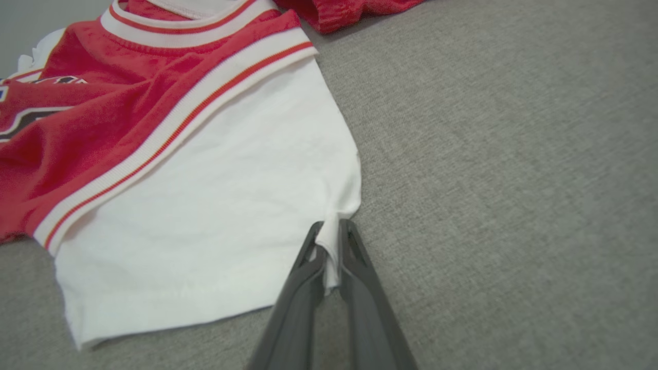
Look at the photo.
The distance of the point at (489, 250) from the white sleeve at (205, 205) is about 10.7 centimetres.
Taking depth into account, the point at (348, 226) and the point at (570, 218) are 7.8 centimetres apart.
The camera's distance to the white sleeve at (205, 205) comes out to 10.2 centimetres.
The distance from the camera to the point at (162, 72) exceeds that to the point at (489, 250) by 4.4 centimetres.
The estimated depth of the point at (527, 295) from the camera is 7.9 centimetres.
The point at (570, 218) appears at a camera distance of 8.5 centimetres.
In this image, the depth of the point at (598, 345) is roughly 7.0 centimetres.
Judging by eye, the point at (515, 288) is 8.0 centimetres from the camera.
